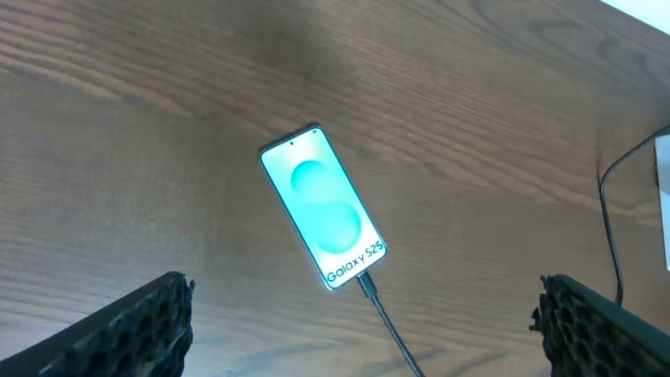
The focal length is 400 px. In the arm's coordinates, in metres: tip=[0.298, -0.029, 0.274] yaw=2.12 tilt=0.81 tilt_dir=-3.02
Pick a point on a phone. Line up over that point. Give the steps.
Phone: at (301, 162)
Spot straight below the gripper: (232, 271)
Gap right in the picture ≈ 0.052 m
Gap up in the picture ≈ 0.101 m
Picture right, in the arm's axes = (cos(yaw), sin(yaw)) = (cos(2.12), sin(2.12)) = (-0.522, 0.853)
Picture up, in the arm's axes = (-sin(yaw), cos(yaw)) = (-0.853, -0.522)
Move = gap right × picture right + gap up × picture up = 0.052 × (-0.522, 0.853) + 0.101 × (-0.853, -0.522) = (-0.113, -0.008) m
New position = tip + move = (0.298, -0.029) + (-0.113, -0.008) = (0.185, -0.037) m
Distance to move = √((-0.113)² + (-0.008)²) = 0.113 m
Already lined up (within 0.02 m)? 0.113 ≥ 0.02, so no
